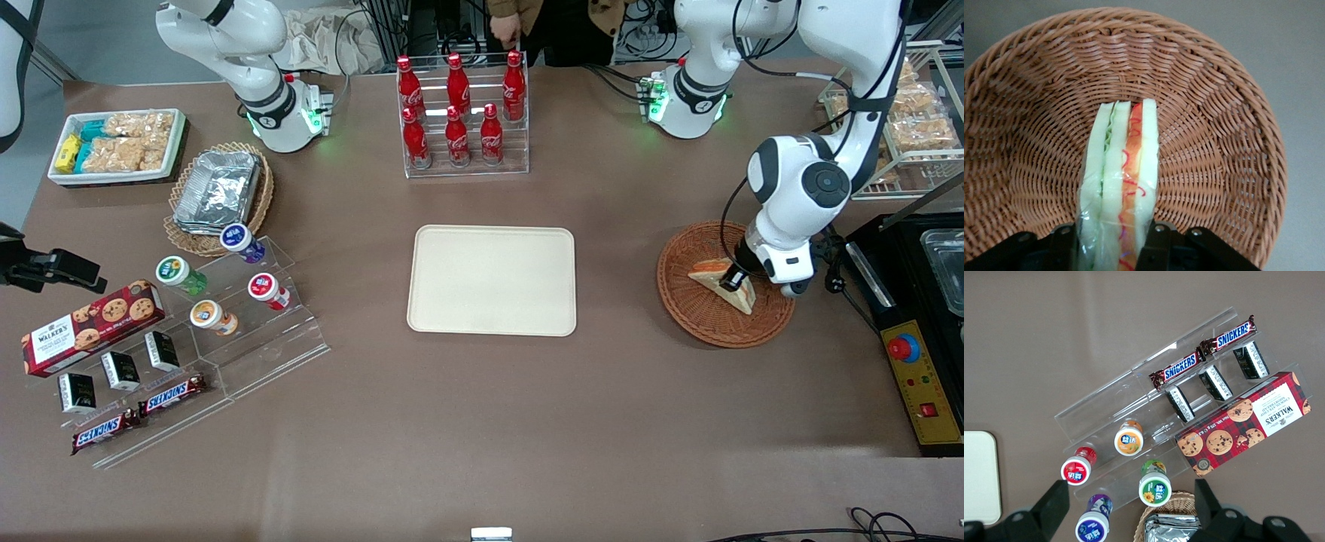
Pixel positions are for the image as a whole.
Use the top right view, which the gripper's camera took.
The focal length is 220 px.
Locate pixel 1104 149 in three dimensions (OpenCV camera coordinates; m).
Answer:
(-0.027, 0.007, 0.143)

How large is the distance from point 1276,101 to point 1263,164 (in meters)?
0.082

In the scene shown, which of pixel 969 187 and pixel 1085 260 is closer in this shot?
pixel 1085 260

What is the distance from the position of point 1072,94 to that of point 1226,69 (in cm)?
14.0

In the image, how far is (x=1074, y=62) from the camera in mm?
192

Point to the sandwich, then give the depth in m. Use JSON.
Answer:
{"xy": [1122, 187], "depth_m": 0.132}

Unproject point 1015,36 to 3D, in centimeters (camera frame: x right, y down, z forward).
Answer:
(-9.7, -7.5, 16.0)

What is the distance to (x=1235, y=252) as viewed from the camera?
9.6cm

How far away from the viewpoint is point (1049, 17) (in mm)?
161

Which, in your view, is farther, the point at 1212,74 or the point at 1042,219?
the point at 1042,219

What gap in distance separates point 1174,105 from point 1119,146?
9.1 cm

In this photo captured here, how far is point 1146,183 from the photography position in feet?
0.447

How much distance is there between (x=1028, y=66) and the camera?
0.177m

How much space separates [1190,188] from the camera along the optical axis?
0.221 metres

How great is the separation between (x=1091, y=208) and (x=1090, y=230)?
0.012m

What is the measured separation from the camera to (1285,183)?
0.184 meters

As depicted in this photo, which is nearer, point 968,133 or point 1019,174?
point 968,133

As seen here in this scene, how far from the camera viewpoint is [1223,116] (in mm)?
201
